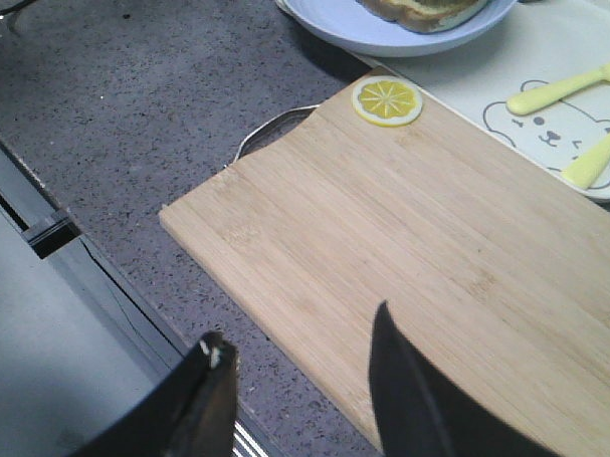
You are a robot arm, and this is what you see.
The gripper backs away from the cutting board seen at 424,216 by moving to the left.
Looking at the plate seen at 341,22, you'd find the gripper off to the left in this shot.
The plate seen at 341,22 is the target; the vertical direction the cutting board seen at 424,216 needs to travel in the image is up.
